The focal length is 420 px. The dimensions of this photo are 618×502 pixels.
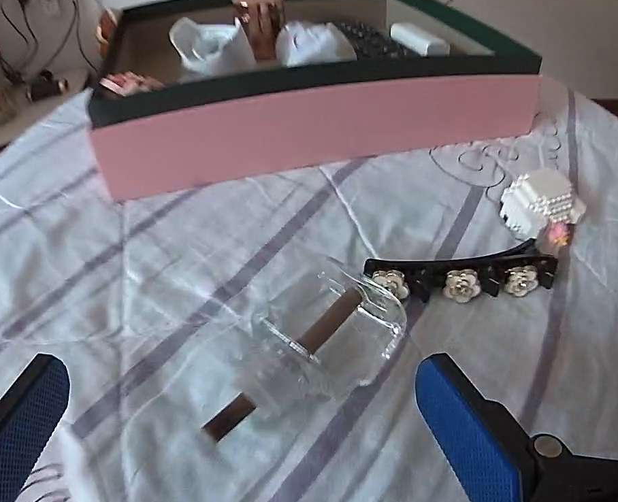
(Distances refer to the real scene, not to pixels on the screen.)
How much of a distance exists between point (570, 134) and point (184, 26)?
0.294 meters

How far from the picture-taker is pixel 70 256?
17.5 cm

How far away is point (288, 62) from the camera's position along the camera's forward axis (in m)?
0.253

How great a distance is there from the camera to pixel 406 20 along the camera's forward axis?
14.40 inches

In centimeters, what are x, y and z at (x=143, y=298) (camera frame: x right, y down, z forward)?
(-6.7, 2.0, 16.1)

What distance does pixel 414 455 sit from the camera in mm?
120

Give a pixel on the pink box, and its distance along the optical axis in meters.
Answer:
[317,130], 0.215 meters

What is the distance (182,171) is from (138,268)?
61 millimetres

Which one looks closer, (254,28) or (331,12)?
(254,28)

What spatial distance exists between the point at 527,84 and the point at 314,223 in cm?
17.7

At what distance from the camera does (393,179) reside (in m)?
0.220

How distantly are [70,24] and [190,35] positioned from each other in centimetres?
107.2

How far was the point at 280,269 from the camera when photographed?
6.87 inches

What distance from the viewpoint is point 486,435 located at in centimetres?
7.6

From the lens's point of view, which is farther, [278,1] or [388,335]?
[278,1]

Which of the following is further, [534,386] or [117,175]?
[117,175]

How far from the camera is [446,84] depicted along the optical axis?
217mm

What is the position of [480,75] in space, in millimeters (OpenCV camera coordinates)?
(106, -101, 220)

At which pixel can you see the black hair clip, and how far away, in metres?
[458,277], 0.159 metres
